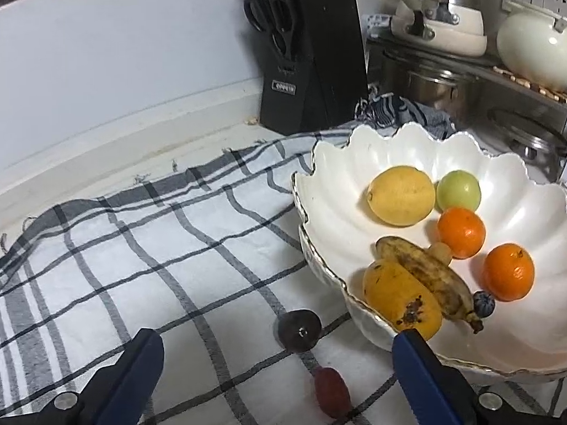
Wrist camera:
Question: Judging by the image, how wide do you think the dark round fruit located at (x=298, y=326) is?
Answer: 2.8 centimeters or so.

Question: How far does the camera sit from the dark round fruit located at (x=298, y=326)?
Answer: Somewhere near 21.0 centimeters.

